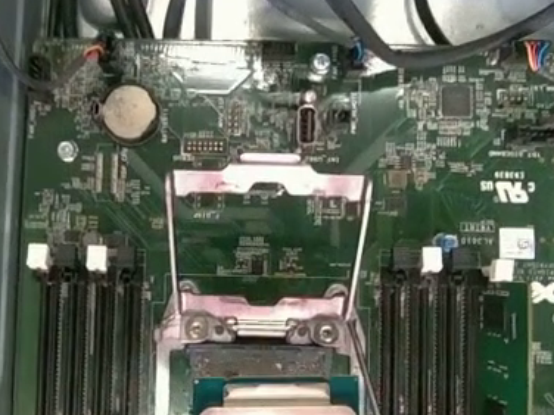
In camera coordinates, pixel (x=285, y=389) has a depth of 16 centimeters.
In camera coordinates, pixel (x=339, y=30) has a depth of 24 centimeters.
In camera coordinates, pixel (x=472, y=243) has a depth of 22 centimeters.
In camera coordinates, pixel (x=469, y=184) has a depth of 22 centimeters.
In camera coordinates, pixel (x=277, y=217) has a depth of 22 centimeters.
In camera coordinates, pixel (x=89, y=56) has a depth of 20 centimeters.
